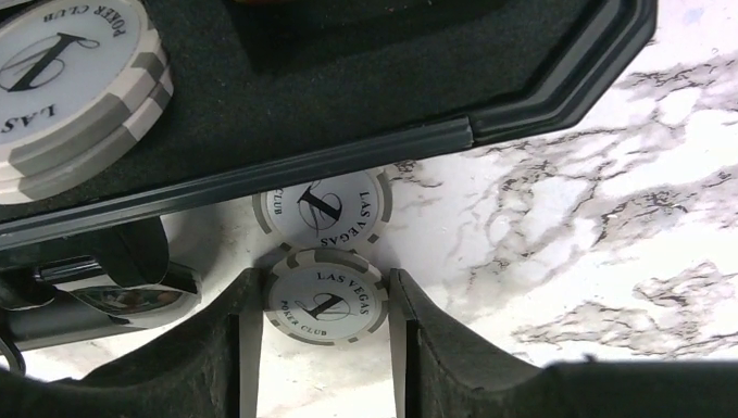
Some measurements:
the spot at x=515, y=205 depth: 5.5 inches
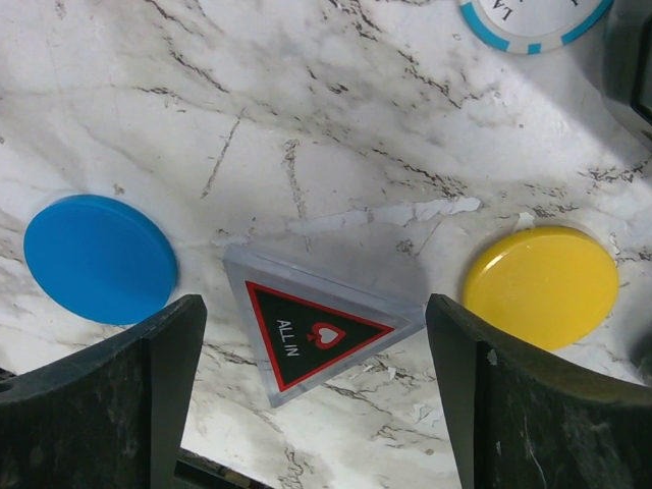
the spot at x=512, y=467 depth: 3.1 inches
